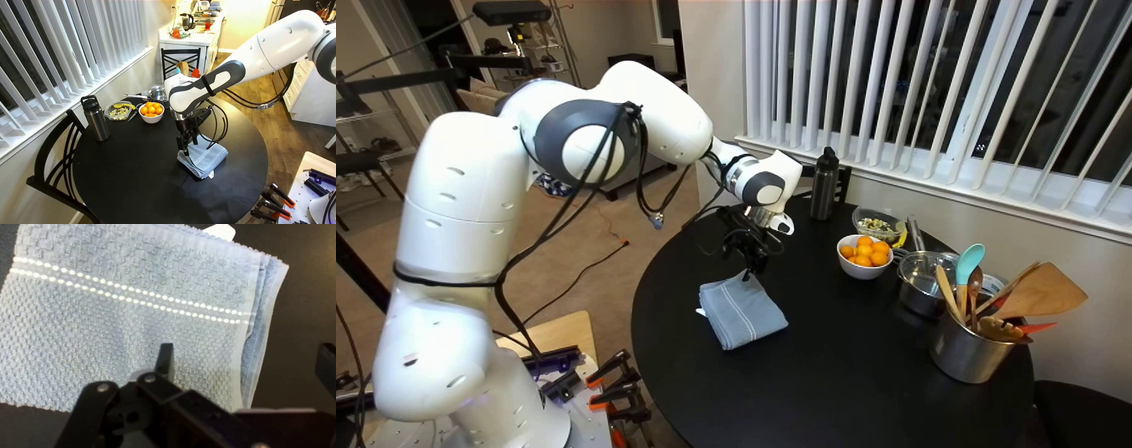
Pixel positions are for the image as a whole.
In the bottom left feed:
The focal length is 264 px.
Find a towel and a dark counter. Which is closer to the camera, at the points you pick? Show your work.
Towel: at (124, 329), depth ≈ 21.4 cm
Dark counter: at (307, 307), depth ≈ 26.4 cm
Compare the depths: 21.4 < 26.4
Closer: towel
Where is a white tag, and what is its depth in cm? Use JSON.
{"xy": [222, 231], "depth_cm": 24.9}
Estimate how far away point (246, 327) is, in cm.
23.7
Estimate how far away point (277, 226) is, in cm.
26.5
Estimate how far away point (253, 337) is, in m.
0.24
